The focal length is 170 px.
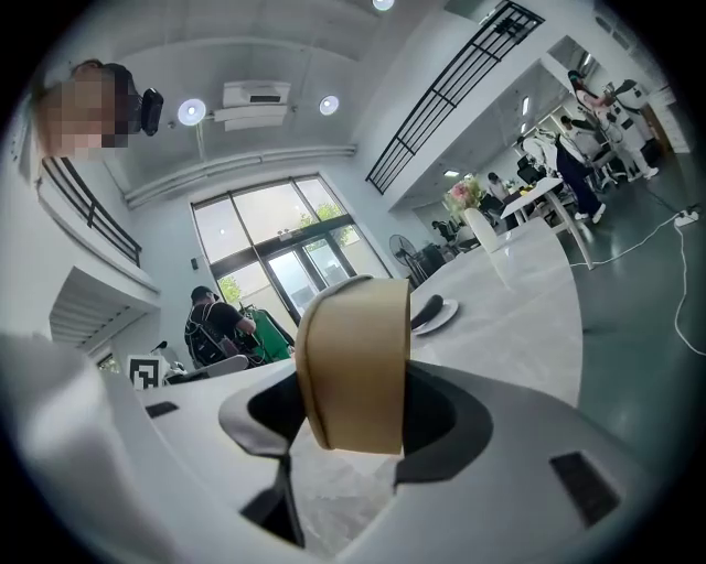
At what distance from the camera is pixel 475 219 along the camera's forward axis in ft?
1.78

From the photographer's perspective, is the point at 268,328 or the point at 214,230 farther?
the point at 214,230

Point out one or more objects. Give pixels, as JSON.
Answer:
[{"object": "container", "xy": [353, 364]}]

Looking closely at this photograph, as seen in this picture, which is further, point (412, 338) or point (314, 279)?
point (314, 279)

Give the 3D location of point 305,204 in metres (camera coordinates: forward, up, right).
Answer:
(3.833, 1.858, -1.185)

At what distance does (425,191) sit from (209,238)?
18.928 ft

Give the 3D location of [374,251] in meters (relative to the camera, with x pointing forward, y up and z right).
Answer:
(4.204, 0.708, 0.551)

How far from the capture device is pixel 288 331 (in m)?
2.80

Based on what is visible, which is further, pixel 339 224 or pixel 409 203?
pixel 409 203

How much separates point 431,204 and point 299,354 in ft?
23.32

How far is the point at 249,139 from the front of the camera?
3.03 meters

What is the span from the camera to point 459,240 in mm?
2546

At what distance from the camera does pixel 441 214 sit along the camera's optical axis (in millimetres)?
5808

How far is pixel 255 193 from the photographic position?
3378 millimetres

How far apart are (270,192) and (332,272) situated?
2.53m

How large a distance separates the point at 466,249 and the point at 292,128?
510.5 cm

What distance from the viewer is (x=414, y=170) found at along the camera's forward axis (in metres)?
3.38

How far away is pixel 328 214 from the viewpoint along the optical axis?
13.410 feet
